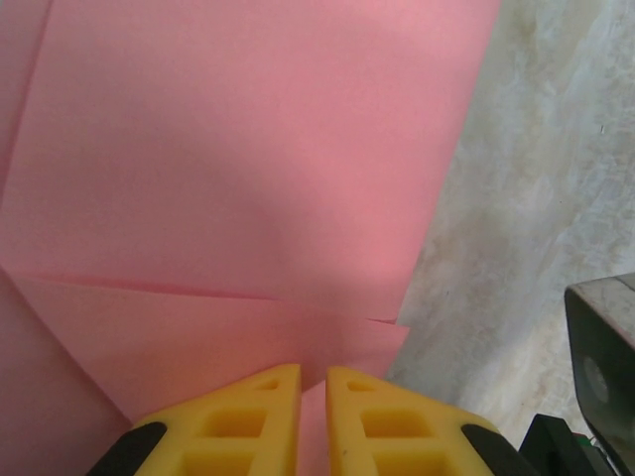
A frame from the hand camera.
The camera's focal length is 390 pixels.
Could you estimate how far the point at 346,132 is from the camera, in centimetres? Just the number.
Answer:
8.9
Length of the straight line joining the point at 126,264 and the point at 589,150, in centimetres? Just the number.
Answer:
23.9
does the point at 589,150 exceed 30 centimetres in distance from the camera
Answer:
no
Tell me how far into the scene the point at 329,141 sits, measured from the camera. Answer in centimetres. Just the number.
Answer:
8.6
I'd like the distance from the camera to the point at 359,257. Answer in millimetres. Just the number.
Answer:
102
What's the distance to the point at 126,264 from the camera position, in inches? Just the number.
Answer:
2.5
